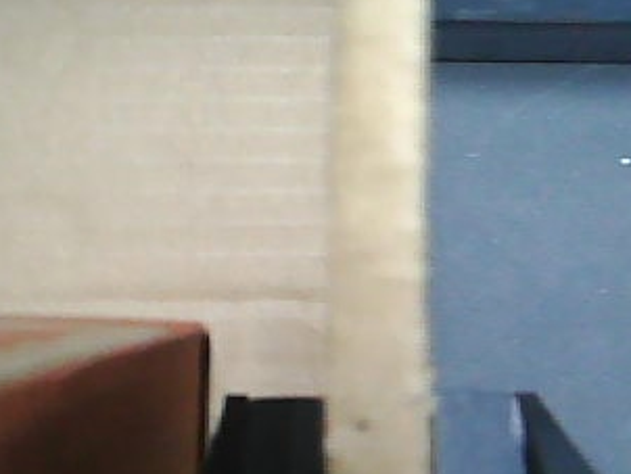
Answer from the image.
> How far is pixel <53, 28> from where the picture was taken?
26.2 cm
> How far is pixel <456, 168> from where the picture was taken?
72.4 cm
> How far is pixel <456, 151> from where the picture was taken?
73.8 cm
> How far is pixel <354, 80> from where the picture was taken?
7.3 cm
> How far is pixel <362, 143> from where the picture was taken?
7.3 cm
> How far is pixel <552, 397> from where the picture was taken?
51.7 cm
